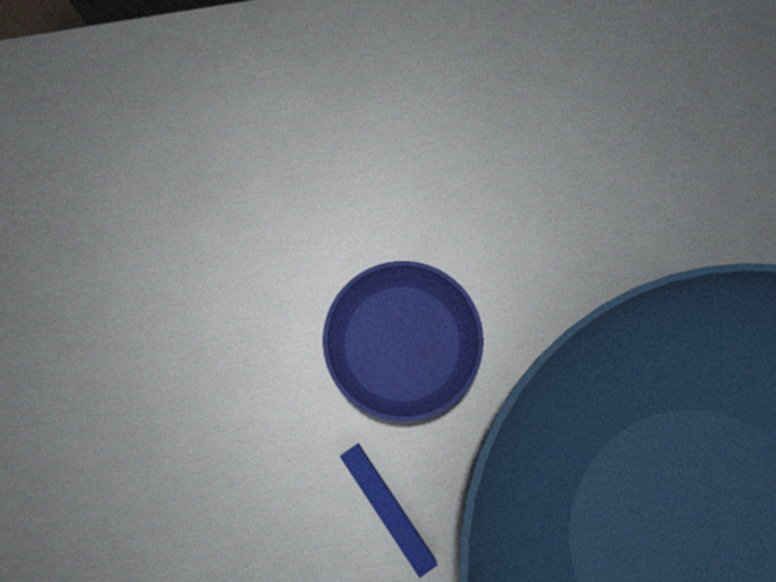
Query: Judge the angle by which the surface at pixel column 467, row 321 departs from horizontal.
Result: 70 degrees
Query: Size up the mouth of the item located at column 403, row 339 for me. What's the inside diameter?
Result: 7 cm
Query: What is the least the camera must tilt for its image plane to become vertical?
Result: 81 degrees
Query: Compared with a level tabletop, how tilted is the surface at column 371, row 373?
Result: 0 degrees
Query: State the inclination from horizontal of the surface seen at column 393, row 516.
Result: 0 degrees
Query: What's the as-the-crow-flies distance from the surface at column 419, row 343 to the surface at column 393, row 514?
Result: 8 cm
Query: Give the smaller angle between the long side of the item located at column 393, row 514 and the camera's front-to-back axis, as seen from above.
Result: 36 degrees
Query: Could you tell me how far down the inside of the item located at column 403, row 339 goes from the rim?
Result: 2 cm
